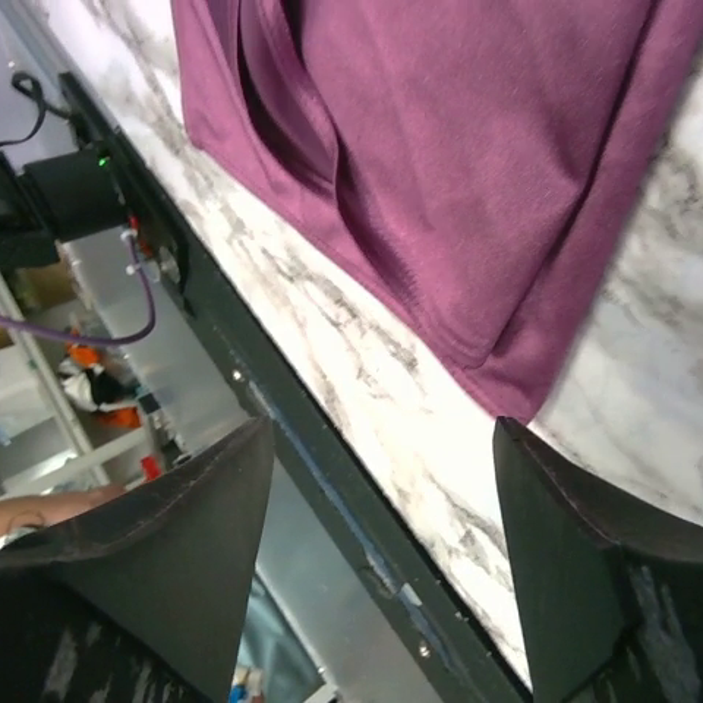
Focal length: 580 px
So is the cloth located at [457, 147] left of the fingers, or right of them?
Right

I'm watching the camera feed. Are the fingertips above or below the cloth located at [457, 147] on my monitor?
Below

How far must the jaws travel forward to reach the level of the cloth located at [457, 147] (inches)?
2.8 in

